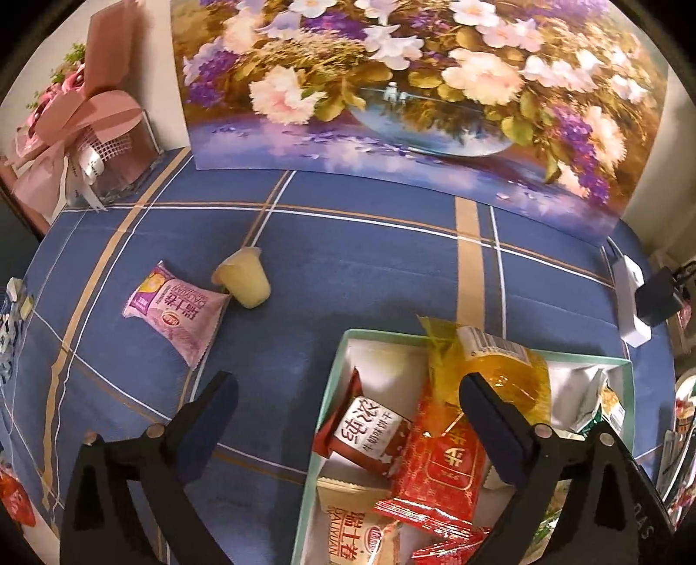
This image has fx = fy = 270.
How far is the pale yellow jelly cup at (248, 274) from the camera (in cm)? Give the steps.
True span ≈ 3.5 cm
Edges: (232, 295), (260, 259)
Apparent span = √((260 − 232)² + (295 − 259)²) = 46 px
Depth = focal length × true span / apparent span = 270 × 3.5 / 46 = 20.5 cm
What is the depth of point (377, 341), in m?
0.18
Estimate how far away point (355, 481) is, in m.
0.14
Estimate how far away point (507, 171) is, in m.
0.23
